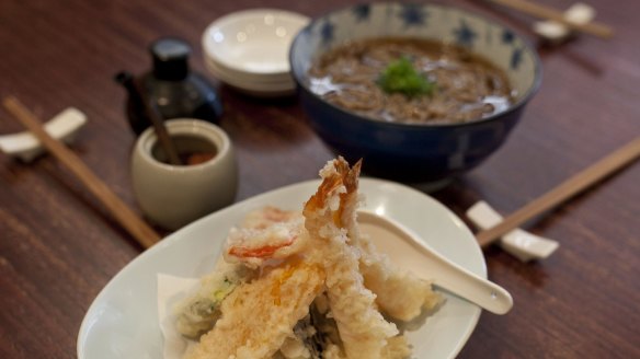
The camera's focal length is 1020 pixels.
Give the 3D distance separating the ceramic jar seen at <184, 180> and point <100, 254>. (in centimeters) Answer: The real-world distance between the ceramic jar seen at <184, 180> and point <100, 254> is approximately 7.5 centimeters.
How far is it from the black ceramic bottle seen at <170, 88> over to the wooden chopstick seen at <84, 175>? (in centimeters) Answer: Measured in 3D, the distance from the black ceramic bottle seen at <170, 88> to the wooden chopstick seen at <84, 175> is 9.5 centimeters.
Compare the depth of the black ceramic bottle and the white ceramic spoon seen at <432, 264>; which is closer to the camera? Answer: In this photo, of the black ceramic bottle and the white ceramic spoon seen at <432, 264>, the one closer to the camera is the white ceramic spoon.
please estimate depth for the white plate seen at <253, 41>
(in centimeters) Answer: Relative to the camera, the white plate seen at <253, 41> sits at a depth of 87.3 centimeters.
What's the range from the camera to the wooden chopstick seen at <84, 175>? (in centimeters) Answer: The z-distance from the camera to the wooden chopstick seen at <84, 175> is 70.4 centimeters.
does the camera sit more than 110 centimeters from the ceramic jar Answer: no
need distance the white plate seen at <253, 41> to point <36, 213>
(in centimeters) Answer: distance from the white plate seen at <253, 41> to point <36, 213> is roughly 26.6 centimeters
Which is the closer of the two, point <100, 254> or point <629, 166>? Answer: In the comparison between point <100, 254> and point <629, 166>, the closer to the camera is point <100, 254>.
